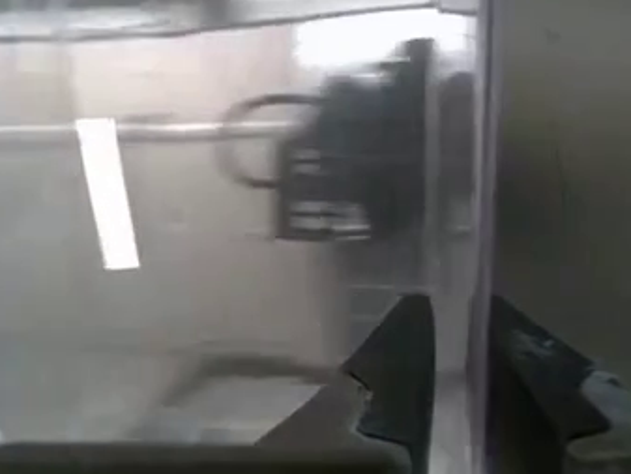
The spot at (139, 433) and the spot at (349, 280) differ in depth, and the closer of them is the spot at (349, 280).
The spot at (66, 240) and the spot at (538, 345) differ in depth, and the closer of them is the spot at (538, 345).
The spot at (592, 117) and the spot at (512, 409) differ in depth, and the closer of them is the spot at (512, 409).
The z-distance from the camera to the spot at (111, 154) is 7in.
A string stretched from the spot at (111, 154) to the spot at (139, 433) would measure 3in.
